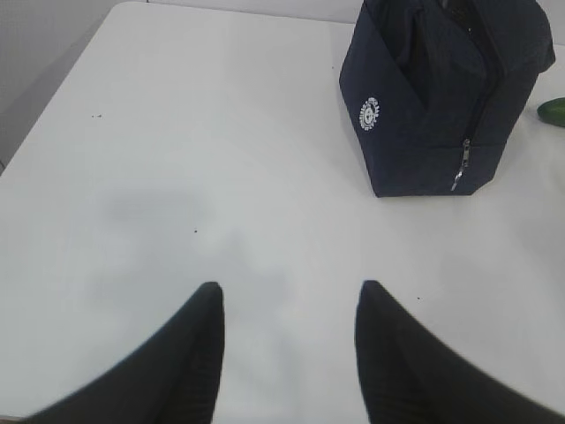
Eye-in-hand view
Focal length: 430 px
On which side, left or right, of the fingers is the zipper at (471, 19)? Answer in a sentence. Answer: Compared with the jaws, the zipper at (471, 19) is off to the right.
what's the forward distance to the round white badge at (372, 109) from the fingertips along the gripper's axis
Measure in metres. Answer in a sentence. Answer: The gripper's remaining advance to be level with the round white badge at (372, 109) is 0.324 m.
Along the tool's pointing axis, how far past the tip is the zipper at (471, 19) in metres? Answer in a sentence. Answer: The approach depth from the fingertips to the zipper at (471, 19) is about 0.271 m.
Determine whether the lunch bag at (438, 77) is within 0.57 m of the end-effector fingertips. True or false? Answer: True
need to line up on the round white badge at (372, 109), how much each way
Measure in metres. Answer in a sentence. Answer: Centering the claw on the round white badge at (372, 109) means moving it 0.083 m right and 0.001 m up.
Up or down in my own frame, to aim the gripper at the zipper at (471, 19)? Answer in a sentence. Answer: In the gripper's own frame, the vertical direction toward the zipper at (471, 19) is up.
